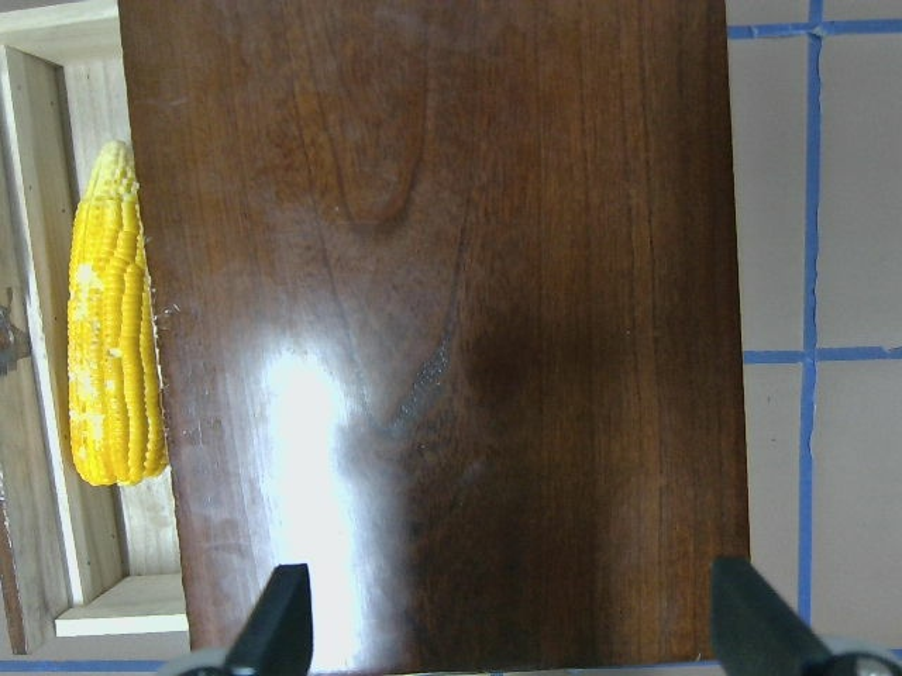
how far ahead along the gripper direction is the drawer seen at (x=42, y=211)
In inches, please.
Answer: 8.6 in
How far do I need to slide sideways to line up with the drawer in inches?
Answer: left 9.7 in
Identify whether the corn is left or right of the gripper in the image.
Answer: left
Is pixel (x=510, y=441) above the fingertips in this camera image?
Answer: yes
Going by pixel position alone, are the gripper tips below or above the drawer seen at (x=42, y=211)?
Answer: below
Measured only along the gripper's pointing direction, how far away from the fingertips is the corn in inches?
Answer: 7.5 in
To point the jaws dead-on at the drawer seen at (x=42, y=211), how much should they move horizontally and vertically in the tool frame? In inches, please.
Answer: left 9.7 in, up 4.2 in
